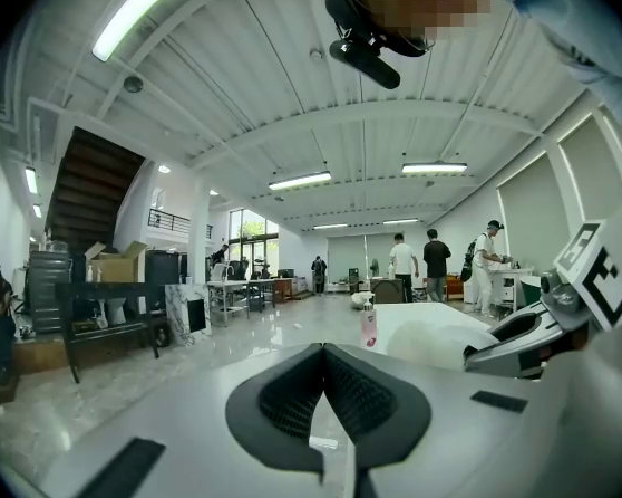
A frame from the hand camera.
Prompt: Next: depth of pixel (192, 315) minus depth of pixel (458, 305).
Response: Approximately -1.08 metres.

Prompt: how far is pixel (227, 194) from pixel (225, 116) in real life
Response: Straight line: 1.84 metres.

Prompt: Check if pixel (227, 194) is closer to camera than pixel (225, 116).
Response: no

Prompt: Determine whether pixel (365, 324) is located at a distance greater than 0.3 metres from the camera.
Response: yes

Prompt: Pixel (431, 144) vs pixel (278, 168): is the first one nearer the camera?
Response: yes

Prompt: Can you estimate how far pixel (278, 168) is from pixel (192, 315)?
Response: approx 2.82 metres

